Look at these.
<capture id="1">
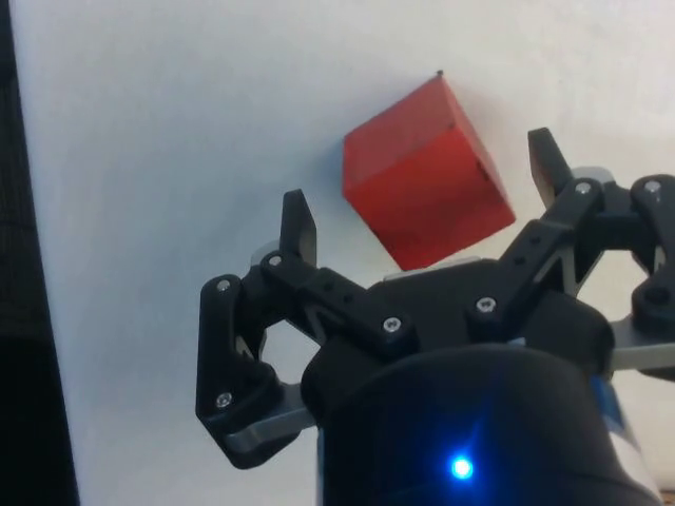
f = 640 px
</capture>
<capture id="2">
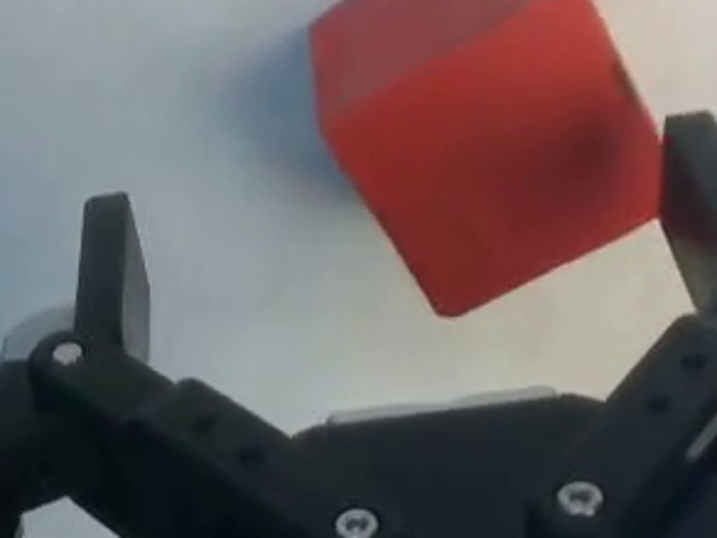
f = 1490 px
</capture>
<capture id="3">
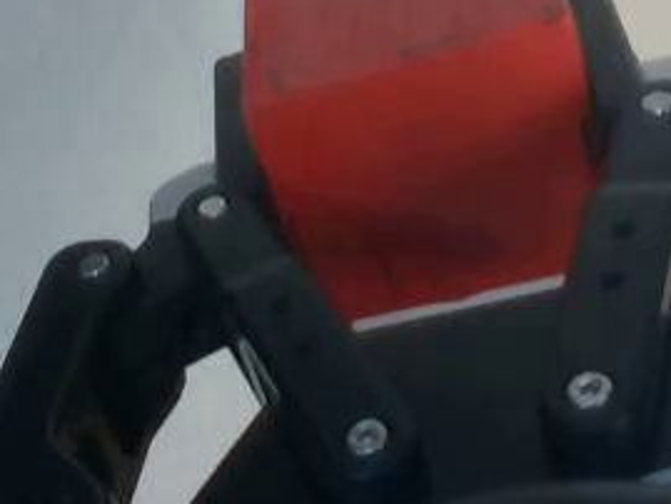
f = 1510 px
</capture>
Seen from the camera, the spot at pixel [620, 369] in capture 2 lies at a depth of 13.7 in.
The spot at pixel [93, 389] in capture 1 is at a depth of 14.7 in.
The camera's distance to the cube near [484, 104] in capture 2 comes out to 10.2 in.
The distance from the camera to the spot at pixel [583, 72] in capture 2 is 10.1 in.
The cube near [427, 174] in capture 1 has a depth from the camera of 9.0 in.
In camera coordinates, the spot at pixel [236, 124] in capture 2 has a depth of 12.3 in.
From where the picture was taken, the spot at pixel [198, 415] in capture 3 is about 18.3 in away.
